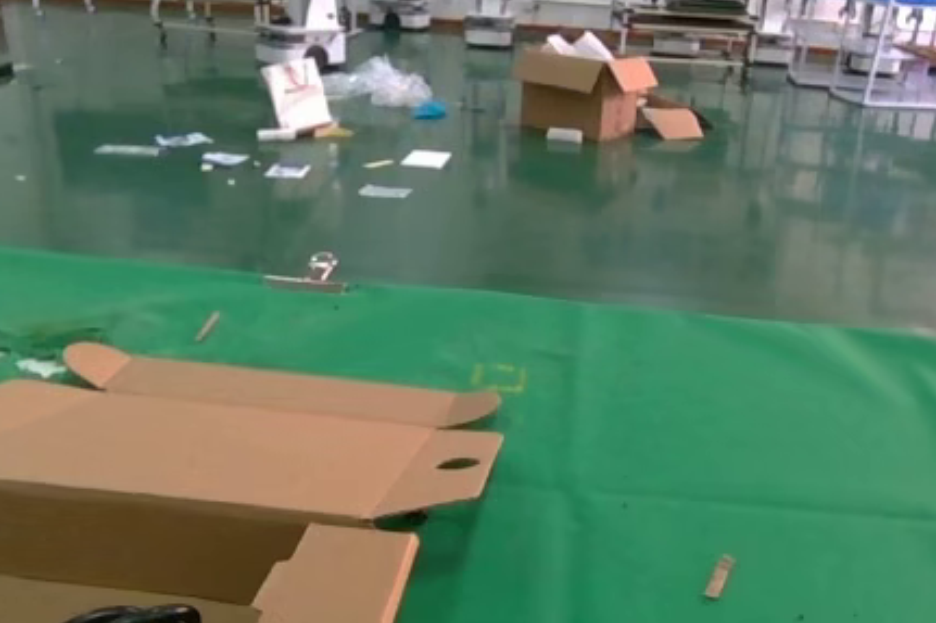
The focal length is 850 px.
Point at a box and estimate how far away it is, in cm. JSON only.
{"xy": [587, 96], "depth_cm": 405.5}
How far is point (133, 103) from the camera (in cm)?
414.4
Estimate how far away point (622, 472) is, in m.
0.535
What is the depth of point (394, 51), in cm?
551.3
